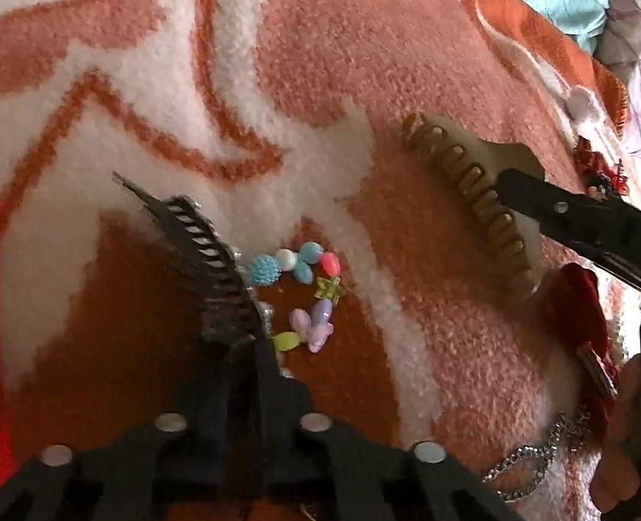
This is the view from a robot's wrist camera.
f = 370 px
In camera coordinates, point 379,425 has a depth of 0.147 m.
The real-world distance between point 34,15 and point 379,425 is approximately 0.274 m.
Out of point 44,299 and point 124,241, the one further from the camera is point 124,241.
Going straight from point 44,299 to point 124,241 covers 0.039 m.
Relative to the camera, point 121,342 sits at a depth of 0.114 m.
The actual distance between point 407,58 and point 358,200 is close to 0.127 m.
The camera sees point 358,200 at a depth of 0.187 m.
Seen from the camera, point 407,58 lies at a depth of 0.231 m.
